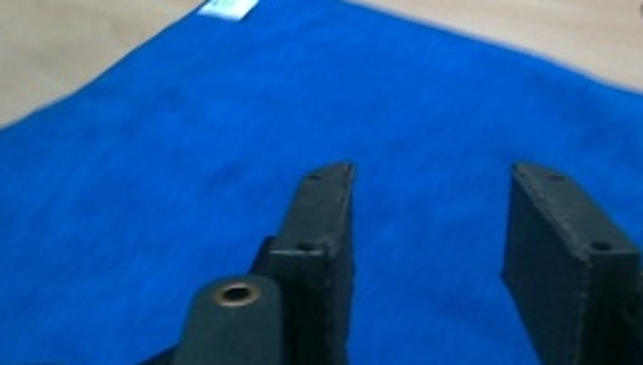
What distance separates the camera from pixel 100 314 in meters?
0.21

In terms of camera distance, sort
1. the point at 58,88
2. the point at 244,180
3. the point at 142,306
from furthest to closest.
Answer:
the point at 58,88, the point at 244,180, the point at 142,306

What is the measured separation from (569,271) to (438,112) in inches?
7.40

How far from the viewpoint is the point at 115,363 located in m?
0.20

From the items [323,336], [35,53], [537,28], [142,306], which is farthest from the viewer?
[35,53]

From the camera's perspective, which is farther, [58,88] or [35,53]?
[35,53]

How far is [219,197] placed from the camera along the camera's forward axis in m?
0.24

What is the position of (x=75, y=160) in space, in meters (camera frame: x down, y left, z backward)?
(-0.011, 0.119, -0.279)

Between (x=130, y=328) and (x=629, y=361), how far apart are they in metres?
0.18

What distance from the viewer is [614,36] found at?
26.8cm

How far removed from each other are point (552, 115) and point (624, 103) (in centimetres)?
3.4

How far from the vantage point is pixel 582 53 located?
0.26 metres

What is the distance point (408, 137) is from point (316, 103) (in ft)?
0.18

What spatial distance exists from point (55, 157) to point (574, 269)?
271mm

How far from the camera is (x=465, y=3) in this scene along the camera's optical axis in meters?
0.31

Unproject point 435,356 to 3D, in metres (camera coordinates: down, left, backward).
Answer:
(0.057, -0.038, -0.175)

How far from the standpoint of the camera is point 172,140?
27.7 cm

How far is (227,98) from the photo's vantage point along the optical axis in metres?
0.29

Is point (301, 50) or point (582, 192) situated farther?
point (301, 50)

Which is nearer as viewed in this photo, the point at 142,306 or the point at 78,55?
the point at 142,306

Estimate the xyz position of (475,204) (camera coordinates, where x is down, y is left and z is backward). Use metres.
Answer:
(0.009, -0.062, -0.211)

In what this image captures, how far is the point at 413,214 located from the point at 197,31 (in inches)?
7.93

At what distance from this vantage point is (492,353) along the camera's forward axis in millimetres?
171
